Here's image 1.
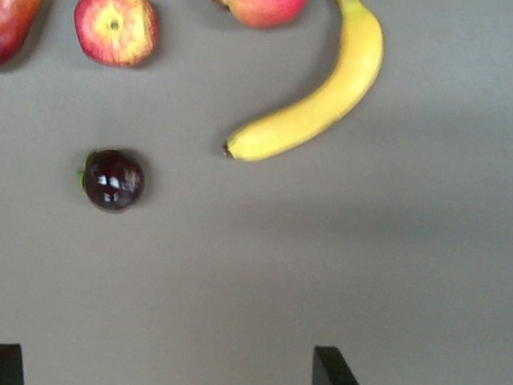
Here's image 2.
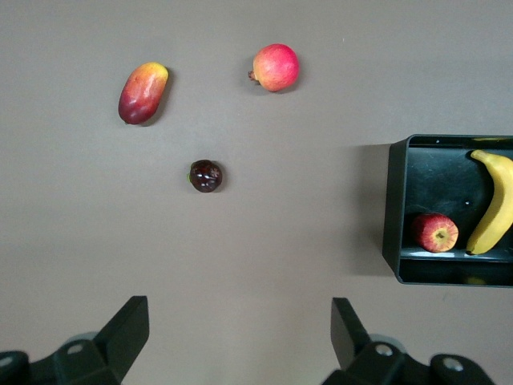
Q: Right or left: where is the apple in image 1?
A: left
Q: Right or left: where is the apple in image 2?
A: right
